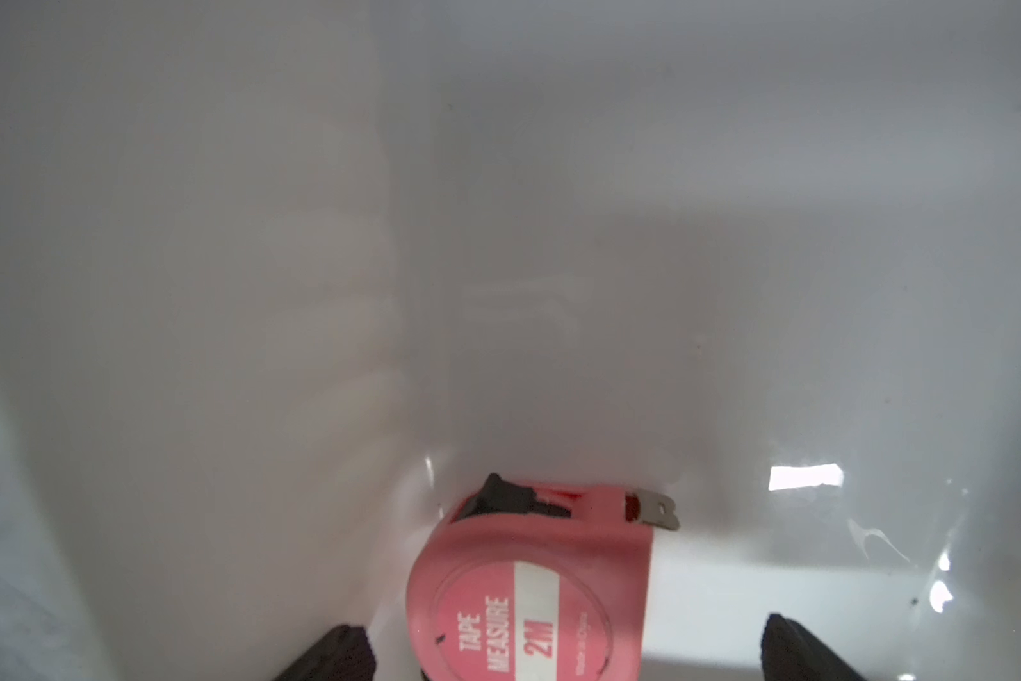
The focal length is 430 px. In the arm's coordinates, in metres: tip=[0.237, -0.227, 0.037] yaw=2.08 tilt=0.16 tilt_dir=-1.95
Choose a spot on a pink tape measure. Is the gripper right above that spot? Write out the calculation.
Pink tape measure: pixel (533, 567)
Going straight down, the gripper lands at: (568, 634)
Offset right in the picture ≈ -0.007 m
Offset up in the picture ≈ 0.016 m
Picture right, in the arm's axes = (cos(yaw), sin(yaw)) = (cos(2.08), sin(2.08)) = (-0.487, 0.873)
Picture up, in the arm's axes = (-sin(yaw), cos(yaw)) = (-0.873, -0.487)
Move = offset right × picture right + offset up × picture up = -0.007 × (-0.487, 0.873) + 0.016 × (-0.873, -0.487) = (-0.011, -0.014) m
New position = tip + move = (0.237, -0.227) + (-0.011, -0.014) = (0.226, -0.241) m
Distance to move = √((-0.011)² + (-0.014)²) = 0.018 m
Lined up (within 0.02 m)? 0.018 < 0.02, so yes
